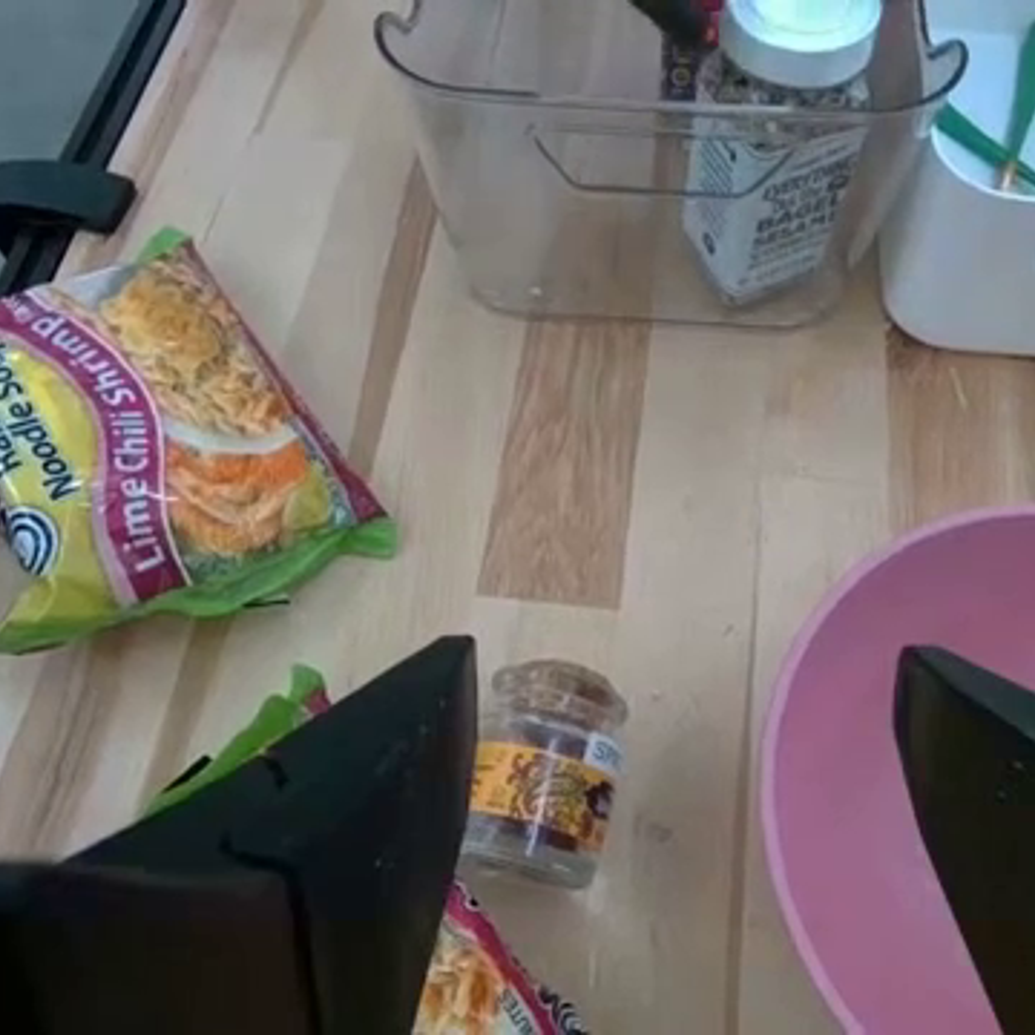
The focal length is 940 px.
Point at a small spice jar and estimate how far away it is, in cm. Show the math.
Position in the image: (541, 774)
Edges: (528, 875), (567, 662)
Span in the image = √((567 - 528)² + (875 - 662)²) = 217 px
Actual span ≈ 5.5 cm
Distance = focal length · actual span / span in the image = 940 · 5.5 / 217 = 23.8 cm
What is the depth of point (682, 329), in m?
0.349
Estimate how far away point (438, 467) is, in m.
0.322
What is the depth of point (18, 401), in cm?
27.6
